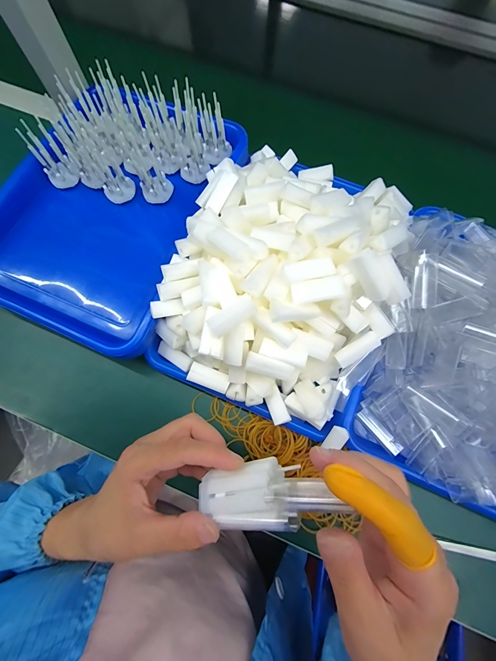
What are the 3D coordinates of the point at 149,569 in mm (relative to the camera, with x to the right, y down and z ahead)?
(-86, 209, 250)

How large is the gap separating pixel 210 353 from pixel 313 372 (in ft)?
0.396

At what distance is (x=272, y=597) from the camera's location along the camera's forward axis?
0.302m

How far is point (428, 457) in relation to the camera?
291 millimetres

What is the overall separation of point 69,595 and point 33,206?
415 millimetres

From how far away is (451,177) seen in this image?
1.605 meters

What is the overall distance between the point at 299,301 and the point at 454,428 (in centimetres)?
20.6

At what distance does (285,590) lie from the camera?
0.331 meters

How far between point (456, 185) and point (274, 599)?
2074 mm

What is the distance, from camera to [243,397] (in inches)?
11.73

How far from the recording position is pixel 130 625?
0.661 ft

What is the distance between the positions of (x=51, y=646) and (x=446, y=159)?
2155 mm

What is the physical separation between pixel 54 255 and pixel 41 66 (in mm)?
226

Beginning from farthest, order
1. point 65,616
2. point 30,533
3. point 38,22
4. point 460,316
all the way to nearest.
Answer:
point 38,22, point 460,316, point 30,533, point 65,616

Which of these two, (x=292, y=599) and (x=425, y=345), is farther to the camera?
(x=292, y=599)

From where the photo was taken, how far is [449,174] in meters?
1.604

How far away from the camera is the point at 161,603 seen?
226 mm

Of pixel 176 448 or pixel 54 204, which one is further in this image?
pixel 54 204

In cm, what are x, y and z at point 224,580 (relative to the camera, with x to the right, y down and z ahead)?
(-2.5, 26.0, 29.7)

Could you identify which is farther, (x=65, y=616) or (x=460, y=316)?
(x=460, y=316)

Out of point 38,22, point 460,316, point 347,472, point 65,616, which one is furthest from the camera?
point 38,22

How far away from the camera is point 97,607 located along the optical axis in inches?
7.89

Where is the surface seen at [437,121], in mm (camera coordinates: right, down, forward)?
(970, -1066, 1459)
